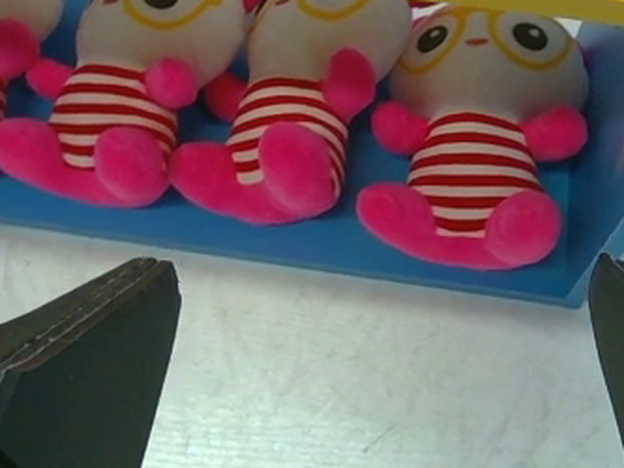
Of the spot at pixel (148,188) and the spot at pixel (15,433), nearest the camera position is the spot at pixel (15,433).
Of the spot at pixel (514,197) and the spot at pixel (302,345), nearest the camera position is the spot at pixel (514,197).
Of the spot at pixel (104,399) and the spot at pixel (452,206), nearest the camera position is the spot at pixel (104,399).
